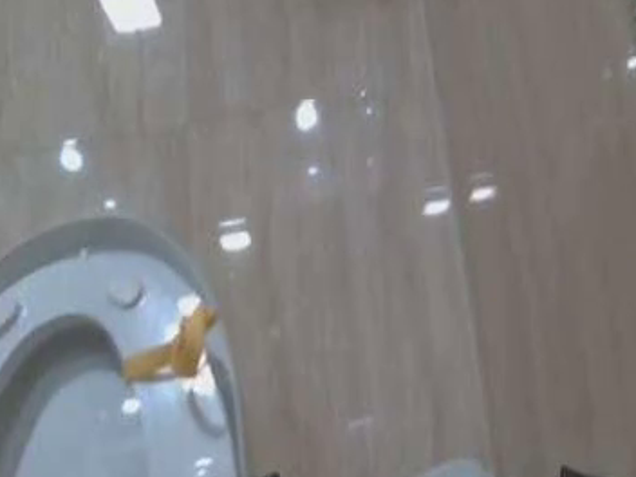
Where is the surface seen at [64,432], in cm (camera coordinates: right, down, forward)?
(-26.1, 15.3, 64.1)

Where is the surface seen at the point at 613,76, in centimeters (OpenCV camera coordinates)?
(19.2, -8.0, 36.7)

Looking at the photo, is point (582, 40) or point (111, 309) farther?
point (111, 309)

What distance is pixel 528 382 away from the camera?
607 millimetres

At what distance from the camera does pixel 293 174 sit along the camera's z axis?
98.2 centimetres

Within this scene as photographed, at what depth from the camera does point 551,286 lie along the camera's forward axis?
51.1 cm

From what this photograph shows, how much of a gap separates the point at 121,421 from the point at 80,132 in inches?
20.07

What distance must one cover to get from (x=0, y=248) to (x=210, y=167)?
1.077 feet

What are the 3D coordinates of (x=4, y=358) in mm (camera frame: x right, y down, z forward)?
(-316, 94, 643)

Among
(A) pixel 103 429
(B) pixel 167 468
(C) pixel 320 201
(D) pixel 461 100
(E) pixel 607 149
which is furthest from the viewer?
(C) pixel 320 201

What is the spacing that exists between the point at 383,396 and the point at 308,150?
326 millimetres

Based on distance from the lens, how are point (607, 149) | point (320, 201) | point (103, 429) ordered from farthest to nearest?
point (320, 201)
point (103, 429)
point (607, 149)

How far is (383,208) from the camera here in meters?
0.955

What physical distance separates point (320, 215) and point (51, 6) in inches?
20.89

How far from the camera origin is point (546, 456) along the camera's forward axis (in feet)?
1.861

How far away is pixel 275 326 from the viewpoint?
0.925 meters

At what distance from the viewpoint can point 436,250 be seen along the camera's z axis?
0.929 m

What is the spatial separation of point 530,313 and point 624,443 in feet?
0.685

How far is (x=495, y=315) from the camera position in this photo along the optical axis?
732 millimetres

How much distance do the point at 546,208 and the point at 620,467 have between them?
187 millimetres

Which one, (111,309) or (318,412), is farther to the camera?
(318,412)

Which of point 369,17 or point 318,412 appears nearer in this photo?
point 318,412

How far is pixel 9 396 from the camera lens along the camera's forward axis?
0.643m
